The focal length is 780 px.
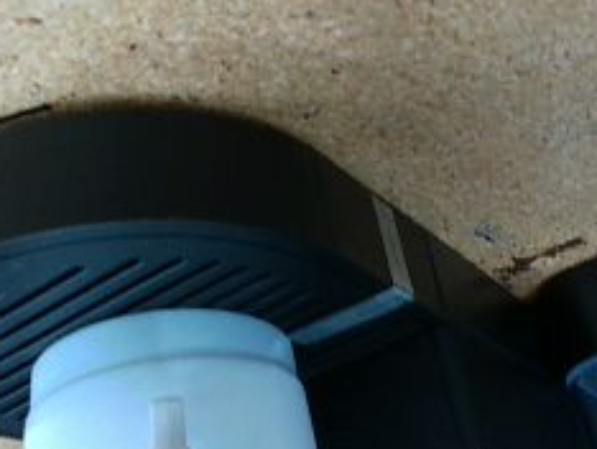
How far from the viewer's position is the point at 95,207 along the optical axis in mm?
143

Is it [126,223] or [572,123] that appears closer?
[126,223]

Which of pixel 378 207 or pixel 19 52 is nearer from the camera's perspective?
pixel 19 52

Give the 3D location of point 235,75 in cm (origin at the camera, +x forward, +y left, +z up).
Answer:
(15.7, 1.3, 3.0)

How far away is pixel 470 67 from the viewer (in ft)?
0.546

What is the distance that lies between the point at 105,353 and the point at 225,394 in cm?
2.7

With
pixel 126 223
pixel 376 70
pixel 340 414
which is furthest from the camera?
pixel 340 414

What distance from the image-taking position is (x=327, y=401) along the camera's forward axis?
0.213 m

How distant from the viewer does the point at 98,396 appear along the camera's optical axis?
16.2 cm

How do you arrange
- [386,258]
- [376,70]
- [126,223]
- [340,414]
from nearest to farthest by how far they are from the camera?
[126,223], [376,70], [386,258], [340,414]

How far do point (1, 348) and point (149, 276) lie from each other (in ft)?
0.139

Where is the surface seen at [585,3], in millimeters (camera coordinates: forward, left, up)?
(156, -57, 44)

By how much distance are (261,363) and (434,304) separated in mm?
49

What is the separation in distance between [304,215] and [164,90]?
0.124ft

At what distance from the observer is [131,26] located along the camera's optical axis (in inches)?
5.63

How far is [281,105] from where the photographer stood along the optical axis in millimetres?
167

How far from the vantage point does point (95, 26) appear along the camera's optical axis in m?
0.142

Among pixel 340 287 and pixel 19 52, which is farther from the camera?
pixel 340 287

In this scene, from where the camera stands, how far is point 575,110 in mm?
185

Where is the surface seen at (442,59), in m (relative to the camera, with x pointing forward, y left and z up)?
(0.163, -0.030, 0.034)

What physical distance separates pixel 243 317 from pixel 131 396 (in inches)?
1.24

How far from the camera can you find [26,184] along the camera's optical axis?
0.147 m
